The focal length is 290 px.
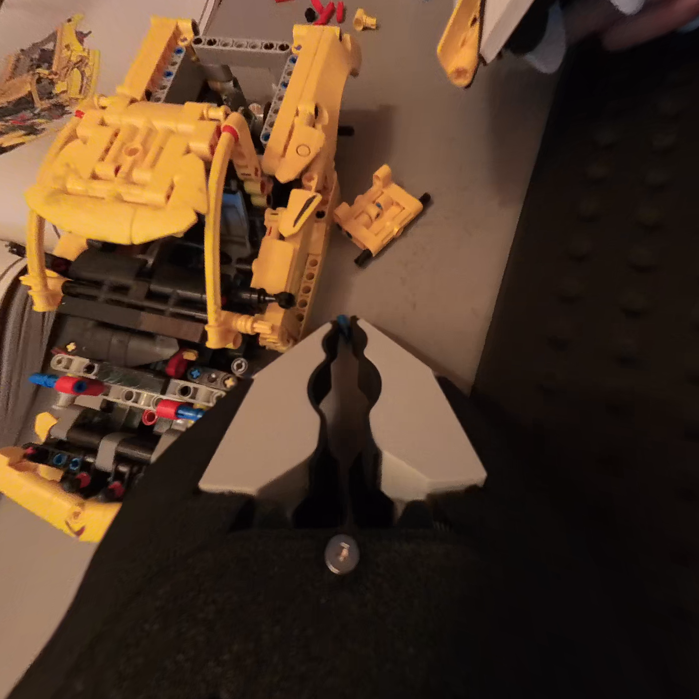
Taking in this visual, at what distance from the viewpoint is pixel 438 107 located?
7.30 inches

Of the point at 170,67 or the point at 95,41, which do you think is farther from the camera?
the point at 95,41

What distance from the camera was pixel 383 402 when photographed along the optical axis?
0.086 meters

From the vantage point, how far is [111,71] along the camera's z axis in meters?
0.215

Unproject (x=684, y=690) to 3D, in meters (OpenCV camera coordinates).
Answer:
(0.103, 0.105, 0.090)

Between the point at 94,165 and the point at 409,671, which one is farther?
the point at 94,165

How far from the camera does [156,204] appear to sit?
103 millimetres

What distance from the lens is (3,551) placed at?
14.2 centimetres

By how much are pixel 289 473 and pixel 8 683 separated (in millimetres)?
190

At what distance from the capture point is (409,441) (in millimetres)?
74

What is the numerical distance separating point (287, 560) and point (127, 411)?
0.124 m

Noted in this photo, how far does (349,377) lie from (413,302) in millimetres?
52

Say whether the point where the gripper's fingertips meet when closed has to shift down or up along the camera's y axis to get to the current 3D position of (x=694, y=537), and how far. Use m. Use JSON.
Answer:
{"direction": "down", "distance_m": 0.078}

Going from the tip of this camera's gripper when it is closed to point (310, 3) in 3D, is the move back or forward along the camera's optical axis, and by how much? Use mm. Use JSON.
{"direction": "forward", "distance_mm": 66}

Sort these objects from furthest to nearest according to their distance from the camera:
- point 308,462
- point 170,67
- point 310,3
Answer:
point 310,3
point 170,67
point 308,462

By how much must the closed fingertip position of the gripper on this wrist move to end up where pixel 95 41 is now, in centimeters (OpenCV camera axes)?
(-19.5, -22.3, 7.3)

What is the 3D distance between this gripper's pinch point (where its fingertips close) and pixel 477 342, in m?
0.066

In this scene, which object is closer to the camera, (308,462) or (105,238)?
(308,462)

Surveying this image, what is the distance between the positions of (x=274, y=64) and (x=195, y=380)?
6.54 inches

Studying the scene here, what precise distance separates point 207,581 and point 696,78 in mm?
278

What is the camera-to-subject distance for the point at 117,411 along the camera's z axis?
5.26 inches

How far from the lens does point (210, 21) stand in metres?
0.224

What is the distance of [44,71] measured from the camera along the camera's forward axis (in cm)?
22.1

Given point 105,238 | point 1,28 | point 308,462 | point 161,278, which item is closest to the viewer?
point 308,462

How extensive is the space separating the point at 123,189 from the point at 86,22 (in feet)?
0.895

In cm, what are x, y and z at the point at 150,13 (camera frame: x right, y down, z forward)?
(-15.5, -26.2, 22.8)

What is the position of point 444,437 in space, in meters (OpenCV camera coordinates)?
(0.024, 0.023, 0.075)
